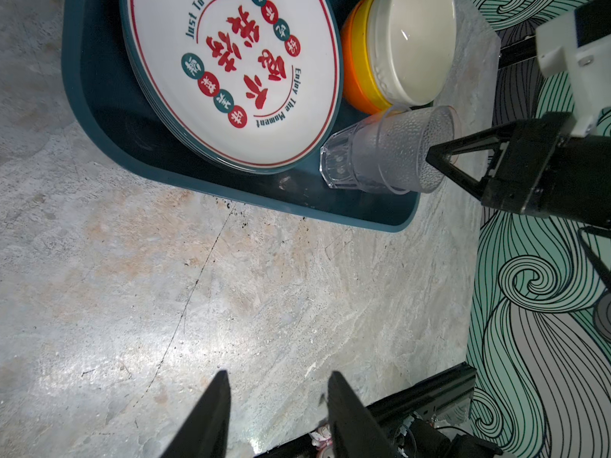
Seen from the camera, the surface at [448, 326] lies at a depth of 0.585 m.
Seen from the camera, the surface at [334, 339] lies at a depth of 0.367 m.
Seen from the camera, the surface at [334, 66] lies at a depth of 0.275 m.
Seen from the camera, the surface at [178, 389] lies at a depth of 0.235 m.
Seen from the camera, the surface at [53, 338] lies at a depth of 0.174 m.
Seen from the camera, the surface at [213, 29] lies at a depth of 0.211 m.
